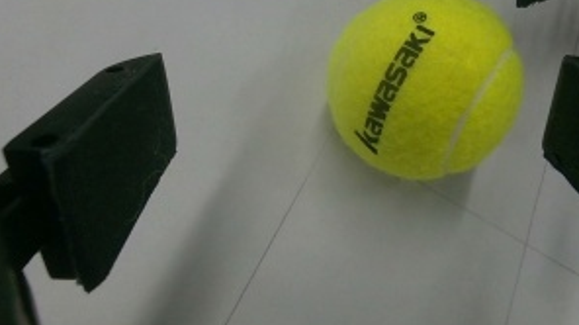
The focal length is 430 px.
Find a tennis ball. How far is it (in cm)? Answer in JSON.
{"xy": [425, 67], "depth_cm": 12.2}
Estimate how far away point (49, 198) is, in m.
0.062
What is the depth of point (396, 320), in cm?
15.1
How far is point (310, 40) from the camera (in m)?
0.190
